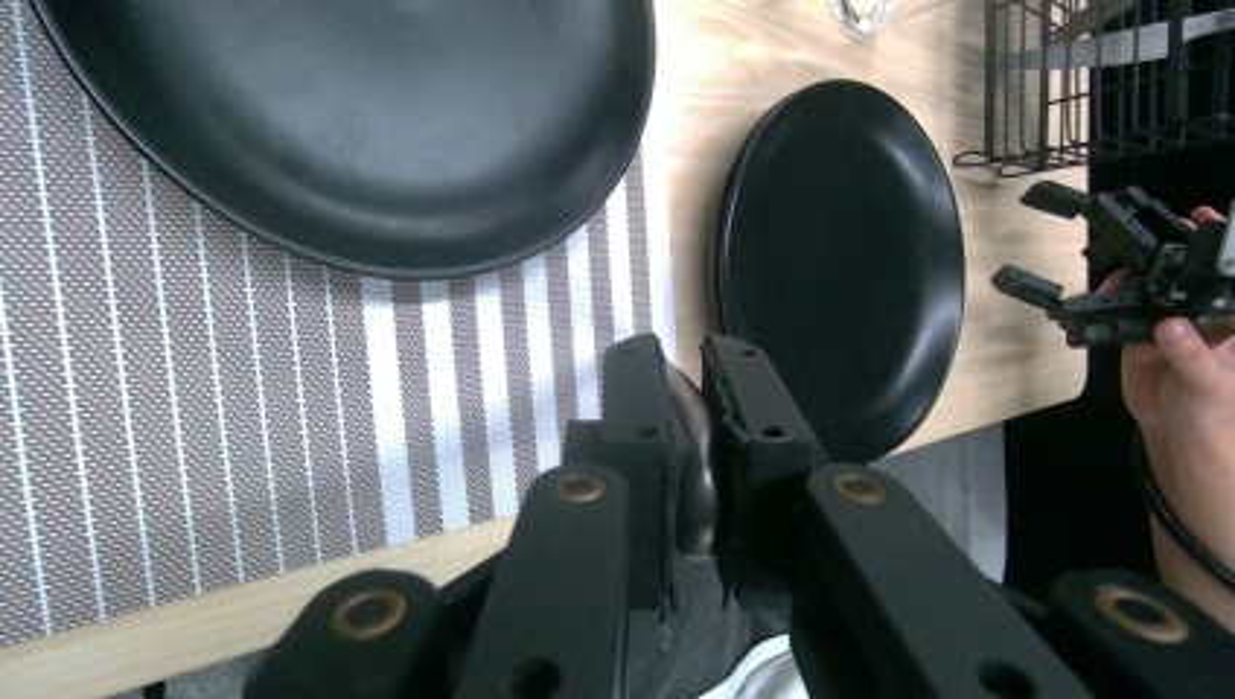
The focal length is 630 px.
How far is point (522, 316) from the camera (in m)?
0.280
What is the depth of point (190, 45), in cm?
20.6
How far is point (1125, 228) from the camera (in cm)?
43.4
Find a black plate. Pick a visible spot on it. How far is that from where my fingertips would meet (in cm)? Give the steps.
Where the fingertips would meet: at (672, 391), depth ≈ 11.4 cm
Black plate: at (406, 132), depth ≈ 24.2 cm
Ahead = object depth − fingertip depth = 24.2 − 11.4 = 12.8 cm
Right of the fingertips ≈ -9.1 cm
Down from the fingertips ≈ -9.1 cm
Straight-line distance = √(ahead² + right² + down²) = √(12.8² + (-9.1)² + (-9.1)²) = 18.2 cm
